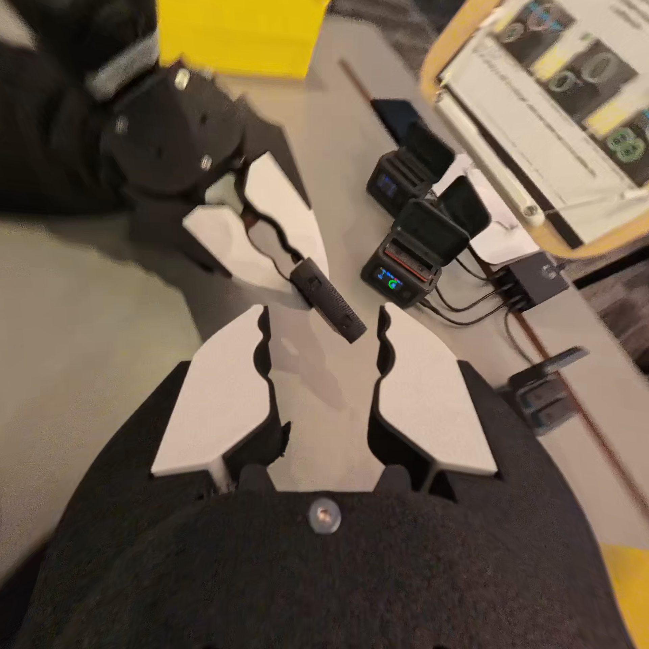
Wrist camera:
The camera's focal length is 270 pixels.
- How far does the camera sit from point (x=86, y=329) in centimeters? Tell me briefly.
- Point (x=86, y=329) sits about 22.9 centimeters away.
- How far does the camera sit from point (x=164, y=569) in centimeters? Tell me briefly.
- Point (x=164, y=569) sits about 4.3 centimeters away.
- How far does the camera sit from point (x=525, y=456) in centimeters? Tell me briefly.
- Point (x=525, y=456) sits about 6.3 centimeters away.
- How far does the camera sit from point (x=54, y=107) in centimeters? Tell me briefly.
- Point (x=54, y=107) sits about 18.4 centimeters away.
- How far does the camera sit from point (x=90, y=183) in centimeters? Tell me briefly.
- Point (x=90, y=183) sits about 21.3 centimeters away.
- How far does the camera sit from point (x=534, y=301) in centimeters? Tell me briefly.
- Point (x=534, y=301) sits about 37.3 centimeters away.
- What distance is there between point (x=86, y=329) and point (x=534, y=301) in centimeters? Tell me briefly.
- Around 51.1 centimeters.
- Let me check the distance from point (x=525, y=456) to point (x=164, y=569). Give it in centimeters. Tell me briefly.
- Just about 7.5 centimeters.
